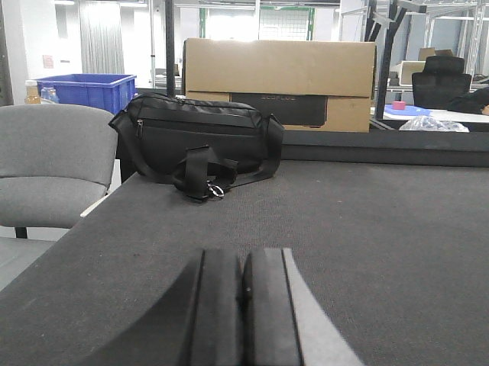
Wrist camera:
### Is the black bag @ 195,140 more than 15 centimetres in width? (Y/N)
Y

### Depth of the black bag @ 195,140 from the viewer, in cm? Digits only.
76.4

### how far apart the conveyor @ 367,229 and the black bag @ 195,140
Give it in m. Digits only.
0.377

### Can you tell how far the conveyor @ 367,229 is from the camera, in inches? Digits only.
21.6

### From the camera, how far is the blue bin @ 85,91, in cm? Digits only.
143.2

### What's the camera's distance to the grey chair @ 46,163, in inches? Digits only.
46.4

